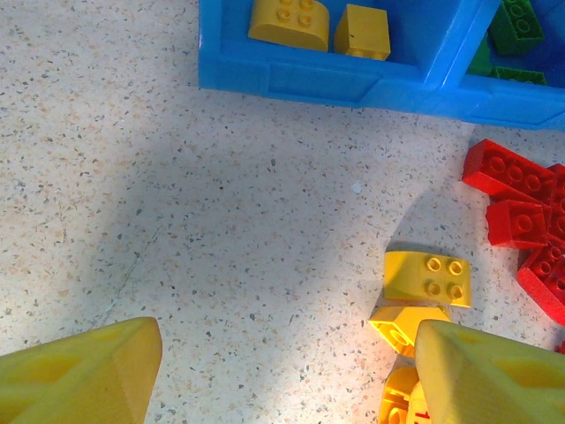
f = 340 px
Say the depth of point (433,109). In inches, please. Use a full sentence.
Measured from the camera, point (433,109) is 9.6 inches away.
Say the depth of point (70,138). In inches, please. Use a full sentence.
Measured from the camera, point (70,138) is 8.7 inches away.
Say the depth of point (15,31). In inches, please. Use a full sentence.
Measured from the camera, point (15,31) is 9.1 inches away.
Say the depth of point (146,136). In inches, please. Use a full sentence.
Measured from the camera, point (146,136) is 9.1 inches away.
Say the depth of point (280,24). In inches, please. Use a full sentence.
Measured from the camera, point (280,24) is 9.8 inches away.
